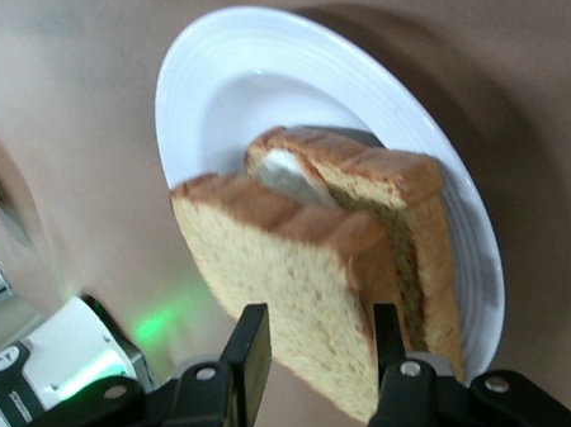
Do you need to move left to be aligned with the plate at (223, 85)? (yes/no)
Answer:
Yes.
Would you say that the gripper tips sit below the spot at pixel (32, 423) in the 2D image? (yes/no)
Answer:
No.
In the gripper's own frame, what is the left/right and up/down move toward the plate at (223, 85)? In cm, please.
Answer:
left: 5.1, up: 8.2
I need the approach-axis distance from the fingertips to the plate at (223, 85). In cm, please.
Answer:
8.7
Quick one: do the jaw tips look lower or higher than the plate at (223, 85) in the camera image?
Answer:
Lower.
